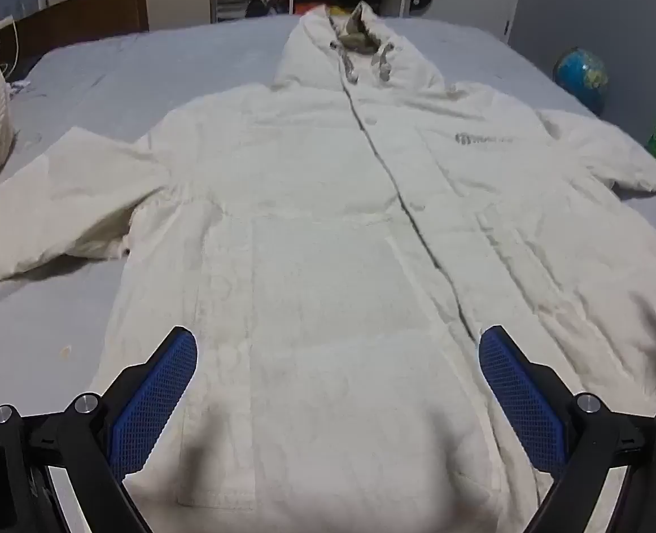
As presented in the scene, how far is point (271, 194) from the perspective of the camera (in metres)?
0.30

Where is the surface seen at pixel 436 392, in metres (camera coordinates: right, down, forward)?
(0.056, 0.067, 0.168)

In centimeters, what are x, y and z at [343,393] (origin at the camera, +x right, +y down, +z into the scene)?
(0.7, 6.3, 16.4)

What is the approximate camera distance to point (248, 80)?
1.730 feet

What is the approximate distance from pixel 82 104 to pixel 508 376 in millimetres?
766

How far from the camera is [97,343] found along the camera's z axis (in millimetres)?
212

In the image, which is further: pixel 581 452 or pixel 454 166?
pixel 454 166

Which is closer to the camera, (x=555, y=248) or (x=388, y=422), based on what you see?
(x=388, y=422)

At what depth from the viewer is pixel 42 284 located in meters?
0.24

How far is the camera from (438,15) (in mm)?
1755

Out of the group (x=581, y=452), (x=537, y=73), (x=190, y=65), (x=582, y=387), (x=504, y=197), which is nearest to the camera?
(x=581, y=452)

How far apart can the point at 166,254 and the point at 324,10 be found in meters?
0.50

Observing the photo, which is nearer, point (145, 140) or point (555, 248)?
point (555, 248)

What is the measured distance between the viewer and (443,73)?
1.963 ft

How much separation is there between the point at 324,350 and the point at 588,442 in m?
0.14

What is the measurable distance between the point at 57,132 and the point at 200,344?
559mm

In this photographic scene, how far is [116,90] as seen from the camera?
52.9 cm

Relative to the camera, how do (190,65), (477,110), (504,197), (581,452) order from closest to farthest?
(581,452), (504,197), (477,110), (190,65)

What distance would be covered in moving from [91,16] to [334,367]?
1.29 m

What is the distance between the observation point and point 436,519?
0.12m

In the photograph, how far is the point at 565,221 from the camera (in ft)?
0.94

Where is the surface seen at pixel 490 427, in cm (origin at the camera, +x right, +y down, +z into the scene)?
(8.7, 8.9, 16.0)

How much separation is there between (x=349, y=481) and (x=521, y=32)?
2660 millimetres
